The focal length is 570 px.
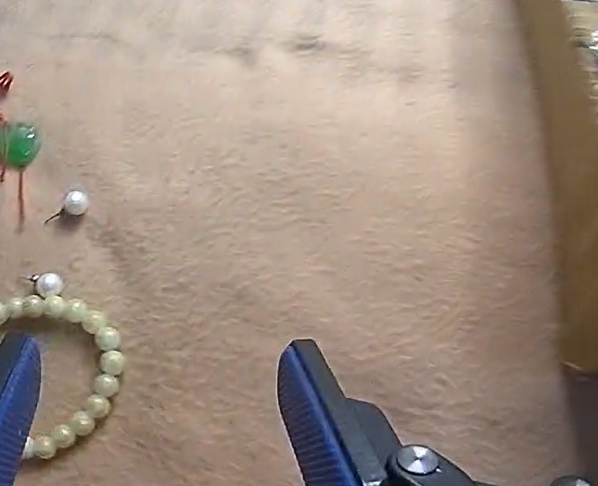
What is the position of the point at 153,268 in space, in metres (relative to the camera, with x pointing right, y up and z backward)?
(-0.048, -0.009, -0.186)

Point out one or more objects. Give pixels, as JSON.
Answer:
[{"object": "pale bead bracelet", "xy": [44, 377]}]

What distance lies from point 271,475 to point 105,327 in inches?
2.79

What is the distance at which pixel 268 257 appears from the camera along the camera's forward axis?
0.187 metres

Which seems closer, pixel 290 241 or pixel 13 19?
pixel 290 241

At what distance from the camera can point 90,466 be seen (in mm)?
161

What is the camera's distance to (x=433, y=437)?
166mm

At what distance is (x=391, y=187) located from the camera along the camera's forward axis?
0.644ft

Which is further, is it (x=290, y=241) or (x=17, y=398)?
(x=290, y=241)

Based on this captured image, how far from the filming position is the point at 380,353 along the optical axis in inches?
6.91

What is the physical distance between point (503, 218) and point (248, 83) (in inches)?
4.25

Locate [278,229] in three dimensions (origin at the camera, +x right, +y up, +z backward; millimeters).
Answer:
(-7, 4, -191)

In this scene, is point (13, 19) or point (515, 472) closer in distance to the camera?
point (515, 472)

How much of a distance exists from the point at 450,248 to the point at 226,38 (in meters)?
0.122

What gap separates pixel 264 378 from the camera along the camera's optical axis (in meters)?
0.173

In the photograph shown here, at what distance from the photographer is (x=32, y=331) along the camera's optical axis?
0.579 feet

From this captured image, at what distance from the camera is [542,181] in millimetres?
197

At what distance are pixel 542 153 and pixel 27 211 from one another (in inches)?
7.67
